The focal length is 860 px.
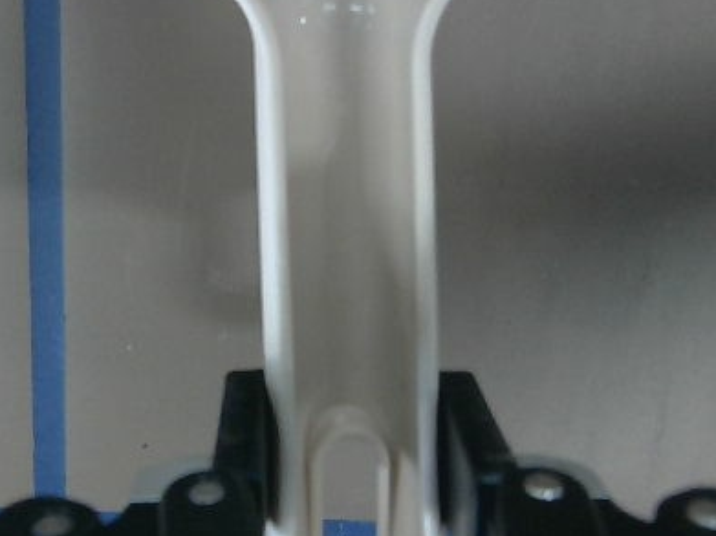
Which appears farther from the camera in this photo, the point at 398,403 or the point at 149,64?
the point at 149,64

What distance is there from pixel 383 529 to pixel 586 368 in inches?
5.04

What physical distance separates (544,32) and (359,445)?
131 millimetres

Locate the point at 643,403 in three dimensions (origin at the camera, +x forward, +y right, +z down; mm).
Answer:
(274, 87, 41)

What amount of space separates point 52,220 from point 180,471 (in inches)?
5.79

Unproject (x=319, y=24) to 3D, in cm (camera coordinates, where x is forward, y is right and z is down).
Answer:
(15.6, -0.7, -4.5)

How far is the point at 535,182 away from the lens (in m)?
0.25

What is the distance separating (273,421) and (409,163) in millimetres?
52

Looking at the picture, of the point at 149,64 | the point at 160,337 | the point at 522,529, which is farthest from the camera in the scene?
the point at 160,337

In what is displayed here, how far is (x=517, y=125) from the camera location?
0.800ft

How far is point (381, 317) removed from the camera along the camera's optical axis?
0.16 metres

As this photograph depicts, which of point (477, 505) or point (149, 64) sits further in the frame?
point (149, 64)

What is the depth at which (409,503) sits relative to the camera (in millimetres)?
158

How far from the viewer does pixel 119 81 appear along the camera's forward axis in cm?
23.0

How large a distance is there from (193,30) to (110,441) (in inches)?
5.02

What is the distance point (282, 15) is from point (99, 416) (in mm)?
155

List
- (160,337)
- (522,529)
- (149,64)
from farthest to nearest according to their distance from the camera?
(160,337), (149,64), (522,529)

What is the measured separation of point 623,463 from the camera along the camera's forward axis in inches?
11.03

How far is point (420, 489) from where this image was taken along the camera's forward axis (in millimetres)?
157

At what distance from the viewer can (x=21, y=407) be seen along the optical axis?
257 mm

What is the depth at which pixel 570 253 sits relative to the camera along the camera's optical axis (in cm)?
25.7

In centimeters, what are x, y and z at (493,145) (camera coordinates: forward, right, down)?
(24.5, 3.8, -3.5)

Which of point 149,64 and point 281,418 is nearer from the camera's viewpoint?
point 281,418
